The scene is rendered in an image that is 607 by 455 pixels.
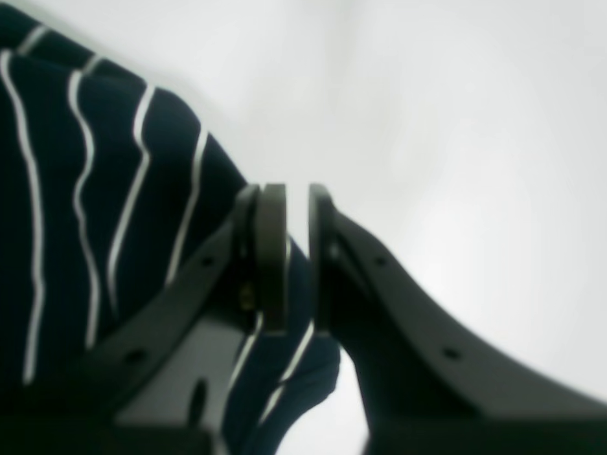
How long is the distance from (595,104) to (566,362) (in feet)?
0.547

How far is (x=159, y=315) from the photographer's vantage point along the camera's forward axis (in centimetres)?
6.7

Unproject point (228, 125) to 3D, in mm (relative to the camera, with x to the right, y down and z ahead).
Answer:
(-41, -55, 191)

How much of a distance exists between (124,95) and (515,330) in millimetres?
251

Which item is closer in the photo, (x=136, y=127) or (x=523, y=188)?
(x=136, y=127)

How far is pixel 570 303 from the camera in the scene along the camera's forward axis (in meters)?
0.226

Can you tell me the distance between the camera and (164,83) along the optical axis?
18.5cm

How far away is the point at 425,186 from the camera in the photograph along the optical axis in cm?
21.0

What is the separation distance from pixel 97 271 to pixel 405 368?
14.5 cm

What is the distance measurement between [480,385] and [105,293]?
156mm

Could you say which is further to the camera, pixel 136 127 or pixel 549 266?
pixel 549 266

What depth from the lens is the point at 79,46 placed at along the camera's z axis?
173 millimetres

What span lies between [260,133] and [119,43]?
0.086 m

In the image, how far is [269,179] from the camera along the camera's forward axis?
0.634 ft

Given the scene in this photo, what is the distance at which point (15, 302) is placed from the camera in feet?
0.498

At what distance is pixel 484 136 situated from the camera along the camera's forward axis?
0.218 metres

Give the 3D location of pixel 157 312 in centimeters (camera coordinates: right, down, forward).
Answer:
(-2.8, 1.7, 6.8)

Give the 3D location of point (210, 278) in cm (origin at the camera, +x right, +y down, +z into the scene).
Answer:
(-2.1, 1.1, 7.8)

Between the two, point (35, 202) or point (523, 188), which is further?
point (523, 188)

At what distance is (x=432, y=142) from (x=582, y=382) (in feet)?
0.588

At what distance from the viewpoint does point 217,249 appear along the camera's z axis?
0.293 feet
